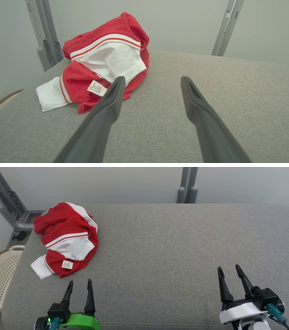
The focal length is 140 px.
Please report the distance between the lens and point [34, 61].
71.3 centimetres

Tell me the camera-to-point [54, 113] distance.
25.2 centimetres

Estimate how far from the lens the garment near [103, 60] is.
25.9 centimetres

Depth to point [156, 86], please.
31.4 centimetres

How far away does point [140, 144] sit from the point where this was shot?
21.6 centimetres

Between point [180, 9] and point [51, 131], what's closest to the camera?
point [51, 131]

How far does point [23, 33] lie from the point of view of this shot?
62.9 centimetres

